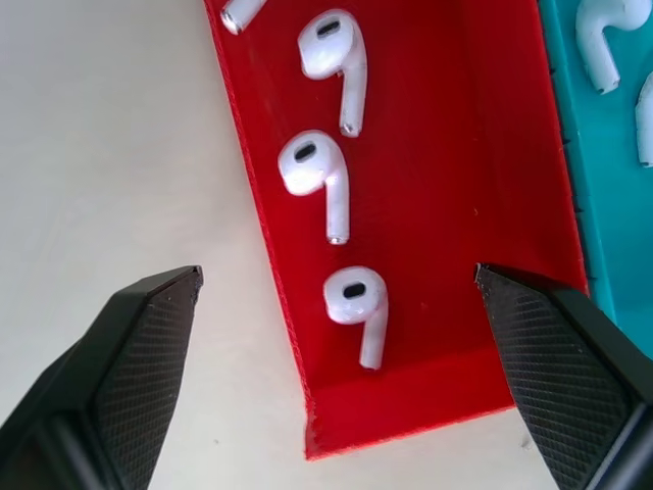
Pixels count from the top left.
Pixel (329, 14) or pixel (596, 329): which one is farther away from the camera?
Pixel (329, 14) is farther.

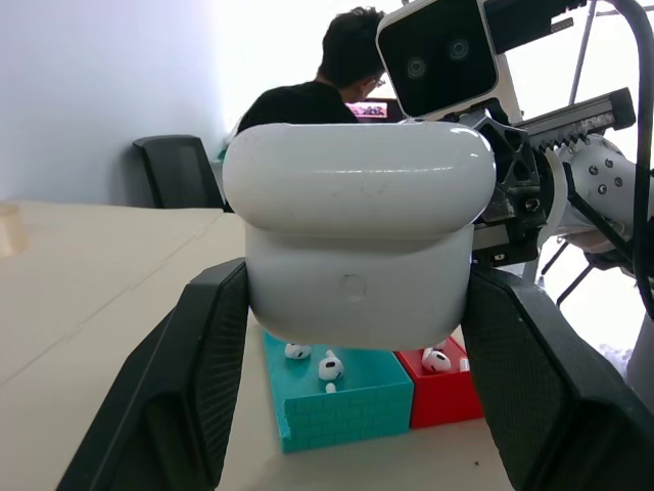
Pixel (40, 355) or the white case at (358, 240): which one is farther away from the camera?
Pixel (40, 355) is farther.

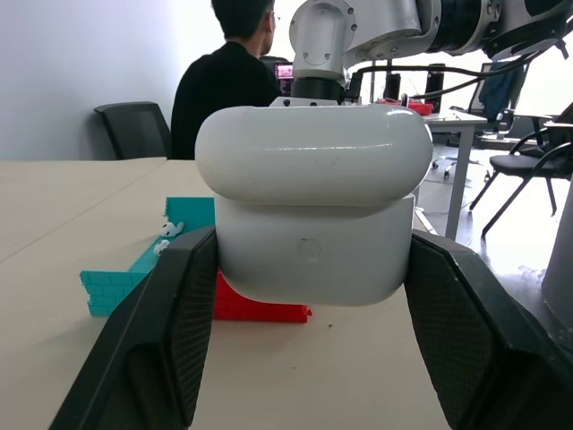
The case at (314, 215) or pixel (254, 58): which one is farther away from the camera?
Pixel (254, 58) is farther.

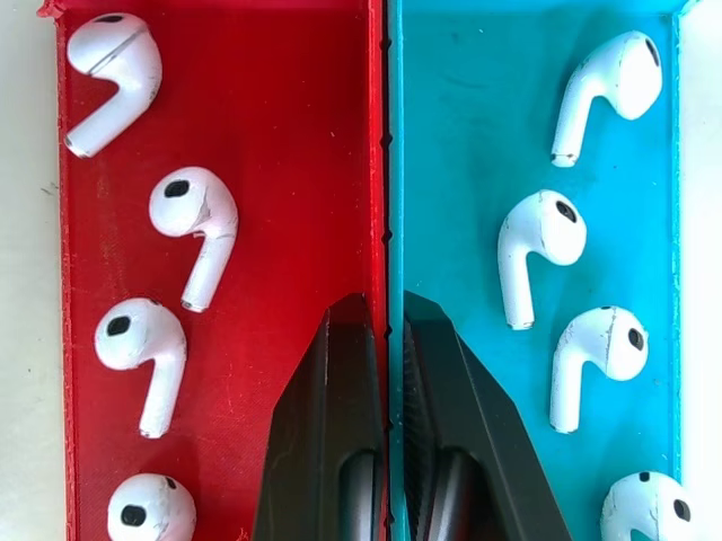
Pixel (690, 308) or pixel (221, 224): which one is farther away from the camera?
Pixel (690, 308) is farther.

